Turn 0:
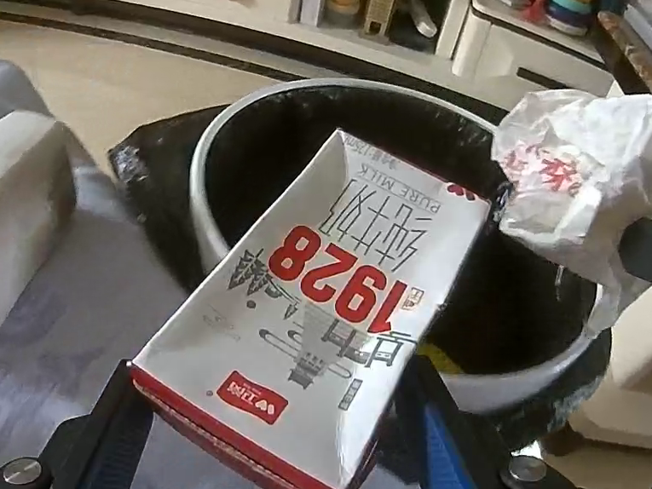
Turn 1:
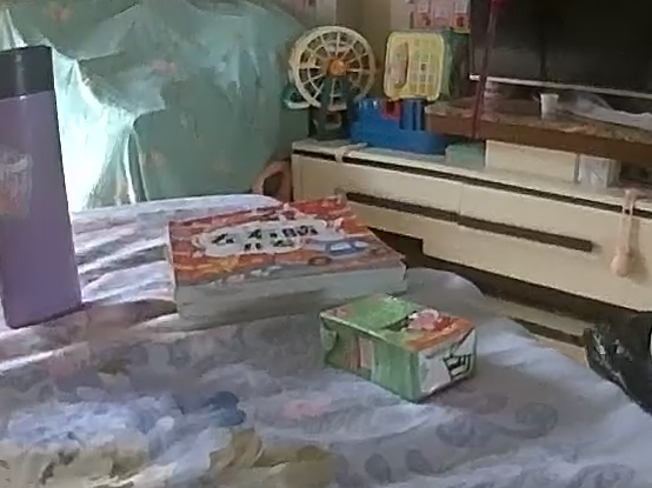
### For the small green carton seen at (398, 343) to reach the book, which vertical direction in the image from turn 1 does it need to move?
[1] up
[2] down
1

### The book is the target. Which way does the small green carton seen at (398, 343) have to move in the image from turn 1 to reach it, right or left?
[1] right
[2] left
2

